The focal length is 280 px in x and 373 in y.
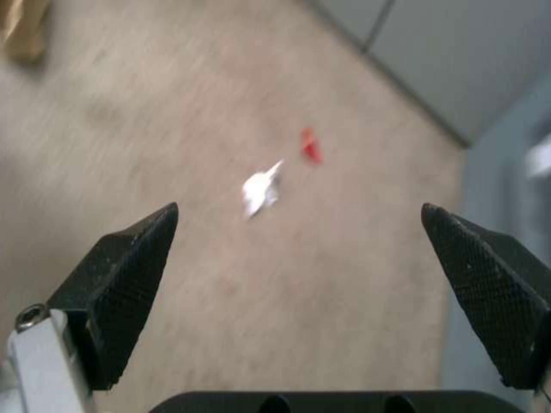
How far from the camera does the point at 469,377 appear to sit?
36.0 centimetres

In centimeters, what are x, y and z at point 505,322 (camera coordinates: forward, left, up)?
(7.8, -6.5, -2.5)

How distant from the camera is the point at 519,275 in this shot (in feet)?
0.248

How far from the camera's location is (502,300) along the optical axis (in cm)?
7.9

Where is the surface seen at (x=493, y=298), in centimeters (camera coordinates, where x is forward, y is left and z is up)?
(8.2, -6.4, -2.1)

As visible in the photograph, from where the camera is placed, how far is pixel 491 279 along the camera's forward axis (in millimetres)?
83

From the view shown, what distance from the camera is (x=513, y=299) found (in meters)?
0.076

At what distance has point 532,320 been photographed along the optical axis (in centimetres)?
7.1

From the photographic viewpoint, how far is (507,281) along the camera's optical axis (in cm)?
7.8

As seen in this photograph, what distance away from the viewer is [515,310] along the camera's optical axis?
0.075 metres

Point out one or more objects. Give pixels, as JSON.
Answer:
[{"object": "white tissue", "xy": [261, 188]}, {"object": "small red scrap", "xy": [311, 145]}]
